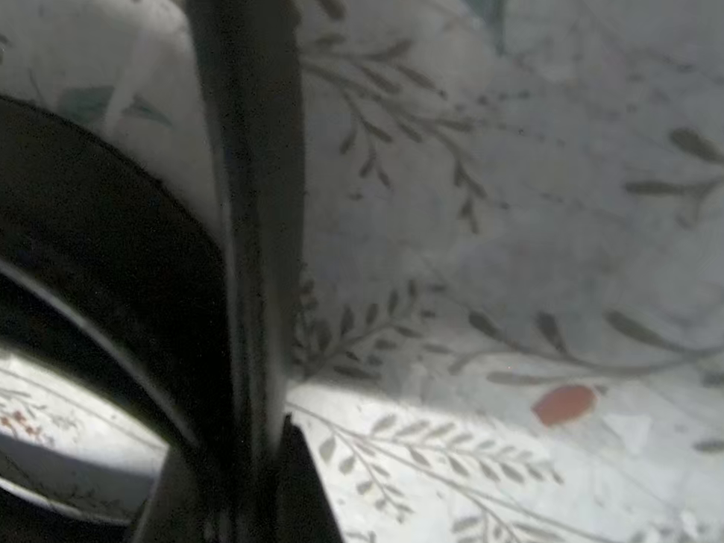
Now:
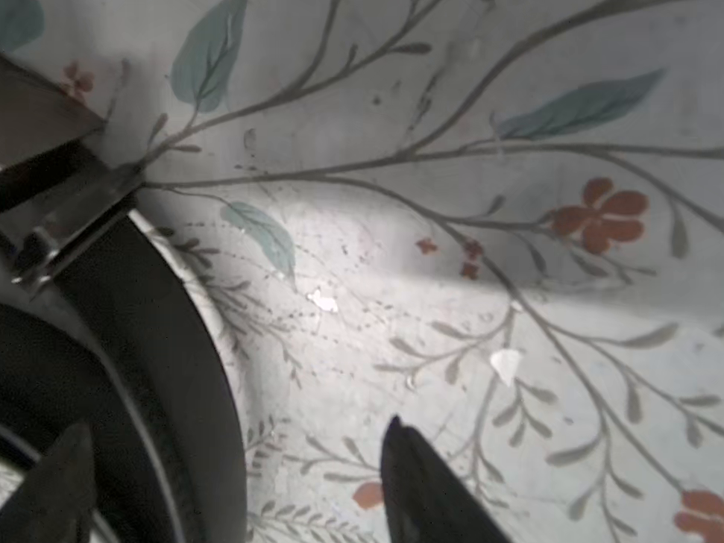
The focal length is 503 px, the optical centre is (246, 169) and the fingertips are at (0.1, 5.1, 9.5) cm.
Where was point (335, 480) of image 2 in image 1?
[507, 383]
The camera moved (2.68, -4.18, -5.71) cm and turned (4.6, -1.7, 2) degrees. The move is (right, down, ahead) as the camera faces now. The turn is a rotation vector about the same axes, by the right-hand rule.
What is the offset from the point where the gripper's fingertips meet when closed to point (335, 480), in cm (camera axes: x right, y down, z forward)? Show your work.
Same point in image 1: (507, 383)
Lens distortion: small
Corrected for the turn = (507, 383) rotated by (-4.6, 1.7, -2) degrees = (545, 426)
Shift in x = 545 - 335 = 210 px
Pixels from centre = 545 - 246 = 299 px
Depth = (focal length · move right - pixels from centre · move ahead) / shift = (503 · 2.68 - 299 · (-5.71)) / 210 = (1348.04 - (-1707.29)) / 210 = 3055.33 / 210 = 14.5 cm
Right of the camera ≈ 2.6 cm
Down from the camera ≈ 8.4 cm
Offset = (right, down, depth) - fingertips = (2.6, 8.4, 14.5) - (0.1, 5.1, 9.5) = (2.5, 3.3, 5.0) cm
If I closed now, would that point be between the fingertips? no
